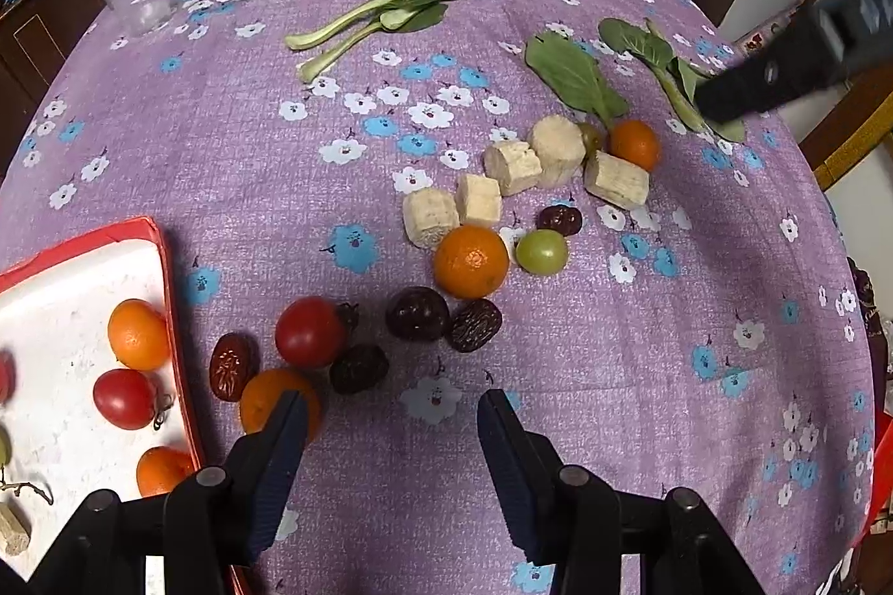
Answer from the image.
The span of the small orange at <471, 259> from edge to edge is 1.4 in.
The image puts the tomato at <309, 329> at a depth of 6.5 in.
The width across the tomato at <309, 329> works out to 1.2 in.
